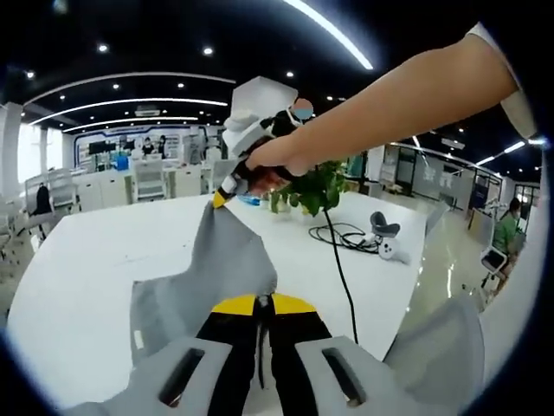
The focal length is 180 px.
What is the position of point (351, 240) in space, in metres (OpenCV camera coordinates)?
(0.322, 0.115, 0.682)

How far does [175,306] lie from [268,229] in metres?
0.488

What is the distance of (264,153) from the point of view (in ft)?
0.909

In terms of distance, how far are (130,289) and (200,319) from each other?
0.658ft

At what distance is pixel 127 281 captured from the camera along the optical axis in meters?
0.326

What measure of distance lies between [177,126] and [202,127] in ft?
2.962

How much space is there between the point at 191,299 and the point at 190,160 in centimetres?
345.2

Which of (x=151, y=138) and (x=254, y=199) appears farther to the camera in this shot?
(x=151, y=138)

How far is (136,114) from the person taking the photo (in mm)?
4186

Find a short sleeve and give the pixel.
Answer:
(520, 114)

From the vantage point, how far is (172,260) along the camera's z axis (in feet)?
1.484

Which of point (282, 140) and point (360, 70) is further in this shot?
point (360, 70)

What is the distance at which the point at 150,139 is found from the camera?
15.368ft

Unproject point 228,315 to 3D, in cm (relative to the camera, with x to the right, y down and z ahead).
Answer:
(-2.2, 5.2, 8.0)

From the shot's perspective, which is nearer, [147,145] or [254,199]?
[254,199]

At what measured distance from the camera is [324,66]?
2634mm

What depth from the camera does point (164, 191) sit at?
2.370 m

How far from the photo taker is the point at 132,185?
2142 millimetres
